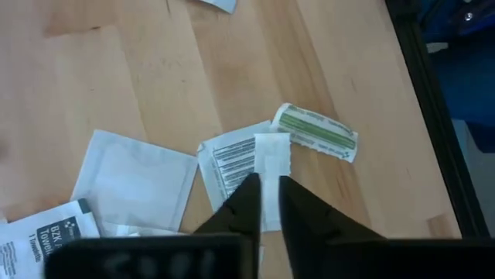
Taking x to grow rightward, would the offset dx = x_centre - x_object for the plain white packet at (x=135, y=182) be negative or positive?
Positive
Taking x as the pixel column, increasing rightward, which object would argmax over x return: the barcode or the plain white packet at (x=135, y=182)?
The barcode
Turn the image a quarter turn anticlockwise: which of the plain white packet at (x=135, y=182) or the green-striped strip is then nearer the left-hand edge?
The green-striped strip
